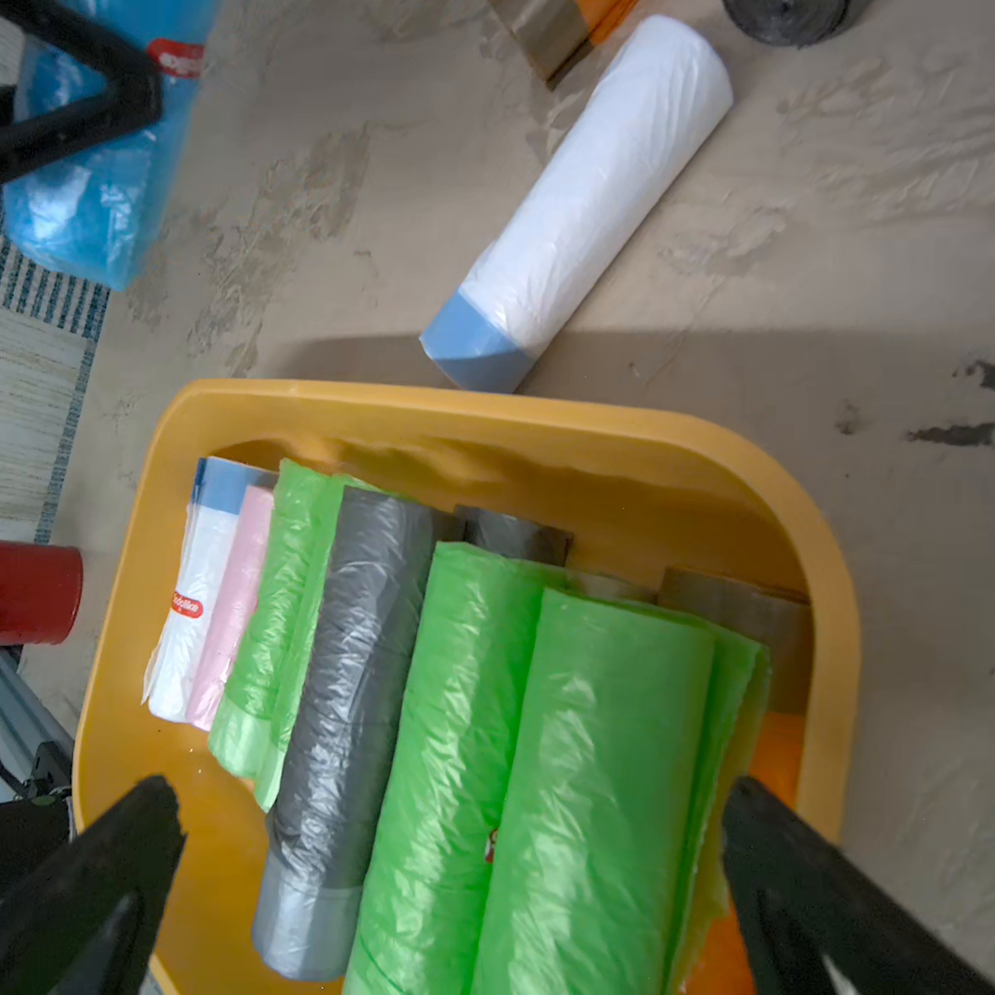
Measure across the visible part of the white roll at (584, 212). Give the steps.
Actual span ≈ 4.3 cm
Edges: (538, 180), (625, 242)
Span in the image = √((625 - 538)² + (242 - 180)²) = 107 px
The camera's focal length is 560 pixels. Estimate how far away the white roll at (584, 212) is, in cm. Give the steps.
Distance from the camera = focal length × actual span / span in the image = 560 × 4.3 / 107 = 22.5 cm
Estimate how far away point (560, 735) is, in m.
0.14
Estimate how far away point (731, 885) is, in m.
0.09
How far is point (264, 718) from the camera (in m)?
0.28
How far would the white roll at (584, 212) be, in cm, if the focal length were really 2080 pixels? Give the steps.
Distance from the camera = focal length × actual span / span in the image = 2080 × 4.3 / 107 = 83.6 cm
